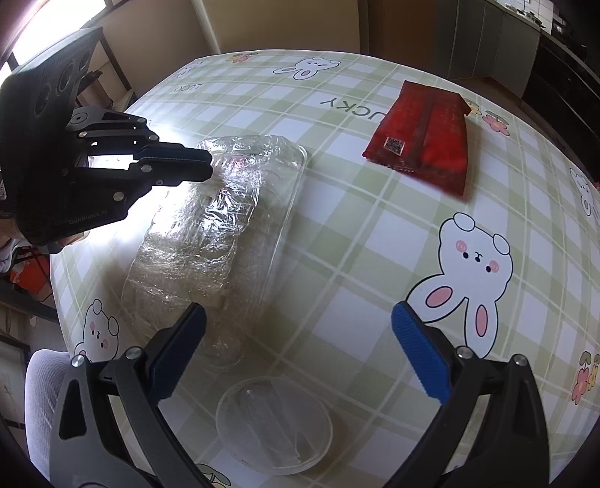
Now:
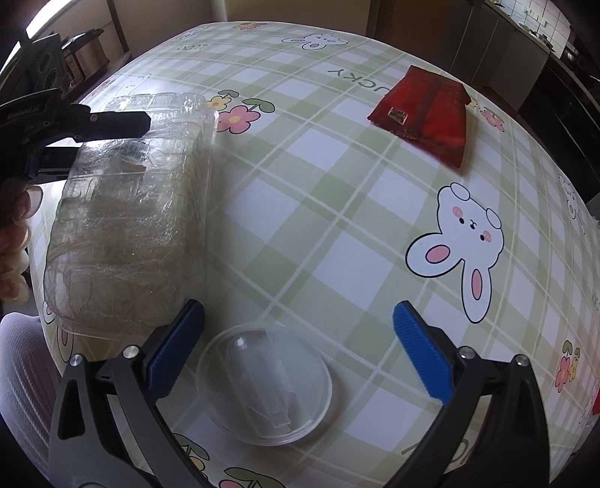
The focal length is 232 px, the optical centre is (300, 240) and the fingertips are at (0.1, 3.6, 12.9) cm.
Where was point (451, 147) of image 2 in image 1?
[452, 172]
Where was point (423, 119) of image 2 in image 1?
[421, 145]
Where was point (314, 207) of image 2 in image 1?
[312, 264]
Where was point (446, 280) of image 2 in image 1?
[447, 322]
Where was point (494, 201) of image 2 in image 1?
[501, 224]
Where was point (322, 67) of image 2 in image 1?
[315, 98]
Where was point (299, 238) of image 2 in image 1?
[299, 298]
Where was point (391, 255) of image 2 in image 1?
[390, 306]
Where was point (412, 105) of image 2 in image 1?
[408, 130]
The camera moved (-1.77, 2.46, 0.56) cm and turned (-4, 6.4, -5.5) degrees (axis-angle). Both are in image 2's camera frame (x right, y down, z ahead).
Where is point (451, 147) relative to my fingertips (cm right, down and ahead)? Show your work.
In image 1: (452, 172)
Lens distortion: too large to triangulate
Depth ≈ 15.2 cm
Right of the camera ≈ 12.7 cm
Down from the camera ≈ -7.8 cm
Offset = (right, down, depth) − fingertips = (12.7, -7.8, 15.2) − (0.1, 3.6, 12.9) = (12.6, -11.4, 2.3) cm
Is that point where the fingertips would close? no
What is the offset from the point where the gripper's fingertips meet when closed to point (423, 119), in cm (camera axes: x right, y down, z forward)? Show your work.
In image 1: (421, 145)
Lens distortion: too large to triangulate
Depth ≈ 16.1 cm
Right of the camera ≈ 10.8 cm
Down from the camera ≈ -10.5 cm
Offset = (right, down, depth) − fingertips = (10.8, -10.5, 16.1) − (0.1, 3.6, 12.9) = (10.7, -14.1, 3.2) cm
Is that point where the fingertips would close? no
